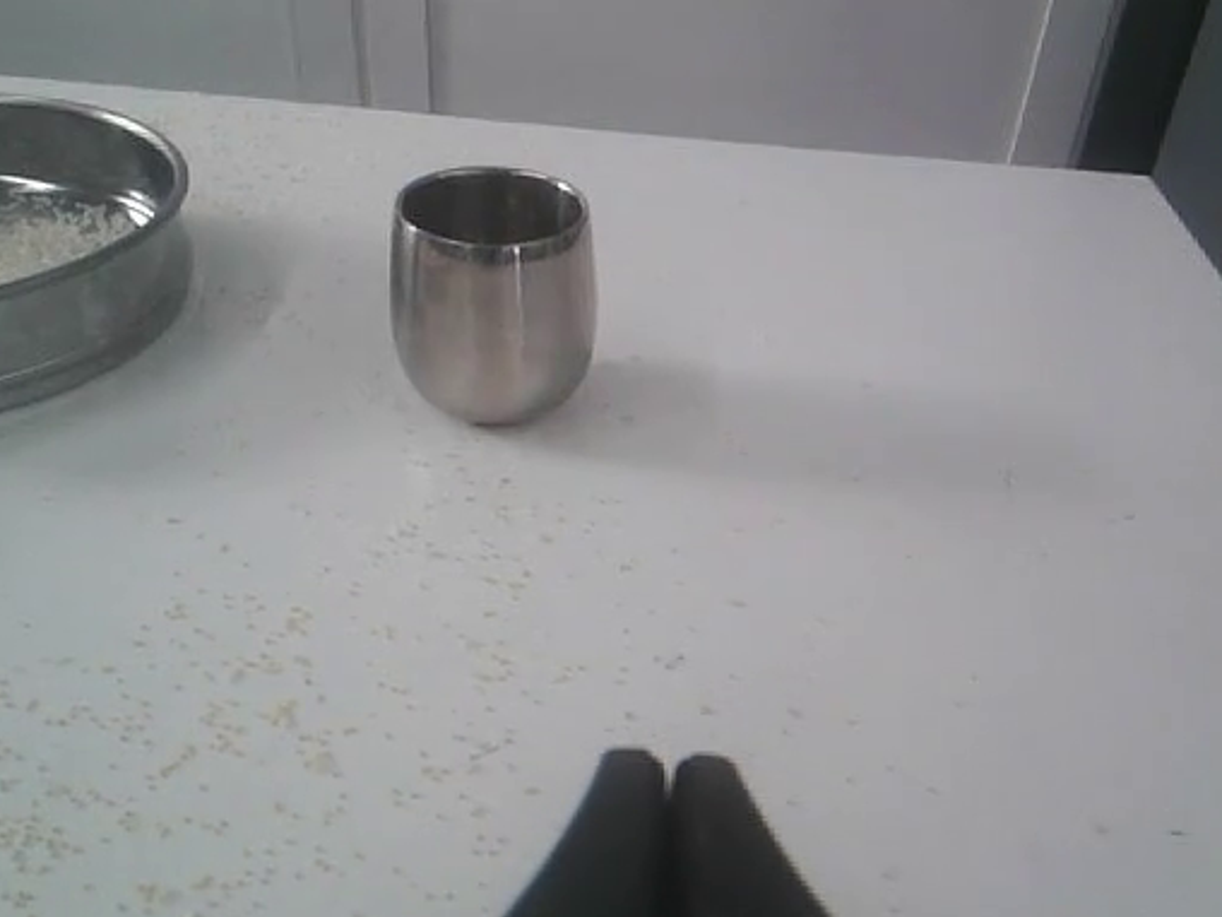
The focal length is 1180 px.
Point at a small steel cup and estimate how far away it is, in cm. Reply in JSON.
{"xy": [491, 282], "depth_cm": 40.8}
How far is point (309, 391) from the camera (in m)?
0.466
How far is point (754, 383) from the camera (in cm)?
49.3
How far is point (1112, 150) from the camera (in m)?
1.029
